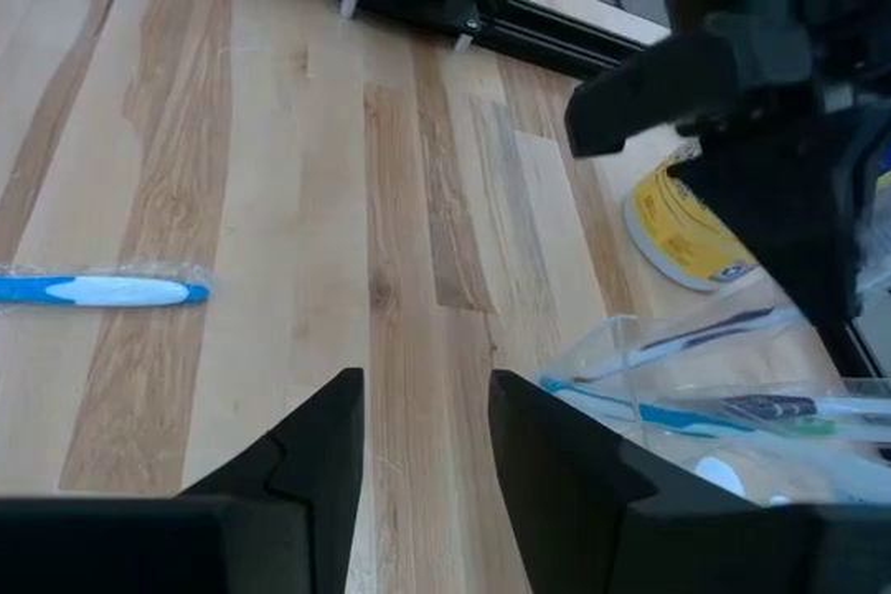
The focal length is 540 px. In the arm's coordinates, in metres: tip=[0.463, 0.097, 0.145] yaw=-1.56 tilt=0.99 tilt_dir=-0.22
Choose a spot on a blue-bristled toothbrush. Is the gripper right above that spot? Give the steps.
Blue-bristled toothbrush: at (84, 291)
Going straight down, the gripper lands at: (284, 530)
Offset right in the image ≈ -0.104 m
Offset up in the image ≈ 0.093 m
Image right, in the arm's axes = (cos(yaw), sin(yaw)) = (cos(-1.56), sin(-1.56)) = (0.011, -1.000)
Image up, in the arm's axes = (-sin(yaw), cos(yaw)) = (1.000, 0.011)
Move = offset right × image right + offset up × image up = -0.104 × (0.011, -1.000) + 0.093 × (1.000, 0.011) = (0.092, 0.105) m
New position = tip + move = (0.463, 0.097) + (0.092, 0.105) = (0.555, 0.202) m
Length of the move = √(0.092² + 0.105²) = 0.140 m
Lined up (within 0.02 m)? 0.140 ≥ 0.02, so no
